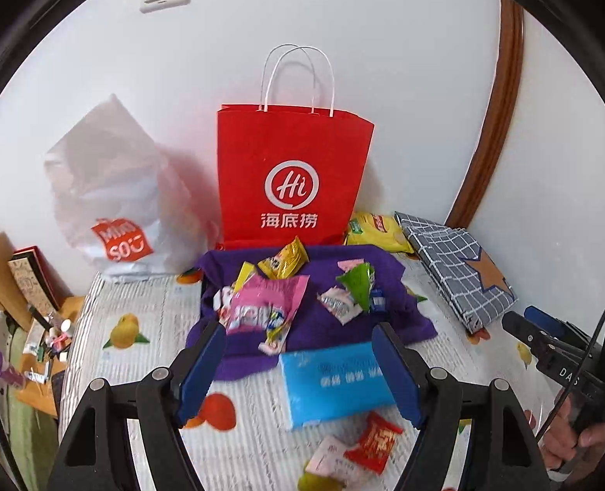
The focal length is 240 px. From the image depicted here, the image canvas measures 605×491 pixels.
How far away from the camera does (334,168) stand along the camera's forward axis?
35.5 centimetres

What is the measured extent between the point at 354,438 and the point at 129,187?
1.394ft

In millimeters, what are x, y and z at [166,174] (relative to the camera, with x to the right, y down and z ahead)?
(-198, -108, 300)

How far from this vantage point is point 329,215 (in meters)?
0.41

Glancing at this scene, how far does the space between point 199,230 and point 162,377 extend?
35.1 centimetres

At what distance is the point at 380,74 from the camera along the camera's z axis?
35.8 cm

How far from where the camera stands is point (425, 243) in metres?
0.48

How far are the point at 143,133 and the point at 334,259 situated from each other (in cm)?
39.3

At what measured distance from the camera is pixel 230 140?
29.5 centimetres

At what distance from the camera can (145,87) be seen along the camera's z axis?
26.9cm

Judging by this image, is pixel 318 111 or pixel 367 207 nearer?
pixel 318 111

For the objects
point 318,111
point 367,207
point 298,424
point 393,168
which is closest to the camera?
point 298,424

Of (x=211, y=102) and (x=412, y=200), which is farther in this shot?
(x=412, y=200)

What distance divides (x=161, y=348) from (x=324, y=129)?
389mm

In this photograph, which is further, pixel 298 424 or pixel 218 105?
pixel 218 105

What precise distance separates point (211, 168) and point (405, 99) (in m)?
0.42

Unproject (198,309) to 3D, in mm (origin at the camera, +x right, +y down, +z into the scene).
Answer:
(-163, 98, 339)

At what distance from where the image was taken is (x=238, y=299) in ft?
0.93

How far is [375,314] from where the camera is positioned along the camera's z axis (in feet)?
1.20

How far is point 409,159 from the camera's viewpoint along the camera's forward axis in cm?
50.8

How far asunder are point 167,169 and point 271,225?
0.645 feet

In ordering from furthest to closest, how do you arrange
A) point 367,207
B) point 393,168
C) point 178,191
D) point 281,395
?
point 367,207 → point 393,168 → point 178,191 → point 281,395

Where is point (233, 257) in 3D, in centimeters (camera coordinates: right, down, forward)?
(-12.1, 2.0, 40.5)
